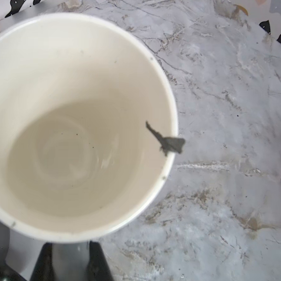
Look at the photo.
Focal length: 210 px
Q1. Between the surface at (62, 49) and the surface at (238, 180), which is nearer the lens?
A1. surface at (62, 49)

Q2. Please identify which of the surface at (224, 66) and the surface at (218, 242) is nearest the camera.
A2. surface at (218, 242)

Q3. Tell me how far it is between the surface at (224, 66) and the surface at (62, 49). Use m. Number only.
A3. 0.326

Q4. depth from camera for the surface at (211, 267)
Use m. Number only.
A4. 0.253

Q5. I want to know how far the surface at (181, 1) is from the camera. Use m. Number only.
A5. 0.396

Q6. Give me the depth of the surface at (212, 163). Use m. Number only.
A6. 0.299

Q7. Compute the norm of the vector from the surface at (181, 1) to the surface at (238, 180). Use m. Number only.
A7. 0.285

